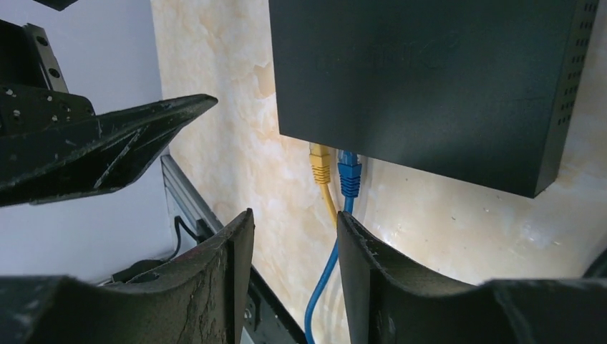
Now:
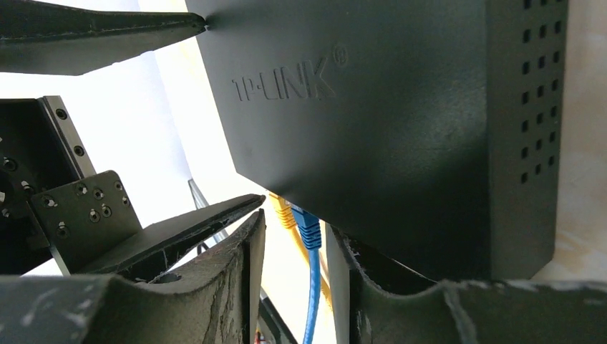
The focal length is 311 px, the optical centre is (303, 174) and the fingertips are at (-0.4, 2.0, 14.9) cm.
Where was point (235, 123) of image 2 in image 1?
[300, 88]
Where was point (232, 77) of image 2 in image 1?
[312, 48]
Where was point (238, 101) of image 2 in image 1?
[312, 70]
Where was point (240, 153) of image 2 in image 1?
[296, 114]
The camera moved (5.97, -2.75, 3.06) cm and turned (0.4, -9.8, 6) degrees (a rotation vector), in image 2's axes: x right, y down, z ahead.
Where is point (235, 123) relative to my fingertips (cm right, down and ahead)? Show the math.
Match in image 1: (300, 88)
Lens distortion: small
Without the rotation = (300, 88) rotated by (-0.4, 9.8, -6) degrees = (344, 87)
Shift in x = 344 - 235 = 109 px
Pixels from centre = 344 - 303 = 41 px
Depth = (focal length × move right - pixels from centre × move ahead) / shift = (311 × 5.97 - 41 × 3.06) / 109 = (1856.67 - 125.46) / 109 = 1731.21 / 109 = 15.9 cm
Right of the camera = (x - centre x) × depth / focal length = (235 - 303) × 15.9 / 311 = -3.5 cm
Down from the camera = (y - centre y) × depth / focal length = (123 - 174) × 15.9 / 311 = -2.6 cm
From the fingertips = (right, down, depth) - fingertips = (-3.5, -2.6, 15.9) - (-0.4, 2.0, 14.9) = (-3.1, -4.6, 1.0) cm
Would the fingertips close on that exact spot? no
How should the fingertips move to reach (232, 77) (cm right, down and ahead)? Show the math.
Match in image 1: (312, 48)
Lens distortion: small
Without the rotation = (312, 48) rotated by (-0.4, 9.8, -6) degrees = (352, 45)
Shift in x = 352 - 232 = 120 px
Pixels from centre = 352 - 303 = 49 px
Depth = (focal length × move right - pixels from centre × move ahead) / shift = (311 × 5.97 - 49 × 3.06) / 120 = (1856.67 - 149.94) / 120 = 1706.73 / 120 = 14.2 cm
Right of the camera = (x - centre x) × depth / focal length = (232 - 303) × 14.2 / 311 = -3.2 cm
Down from the camera = (y - centre y) × depth / focal length = (77 - 174) × 14.2 / 311 = -4.4 cm
From the fingertips = (right, down, depth) - fingertips = (-3.2, -4.4, 14.2) - (-0.4, 2.0, 14.9) = (-2.8, -6.4, -0.7) cm
Would the fingertips close on that exact spot? no
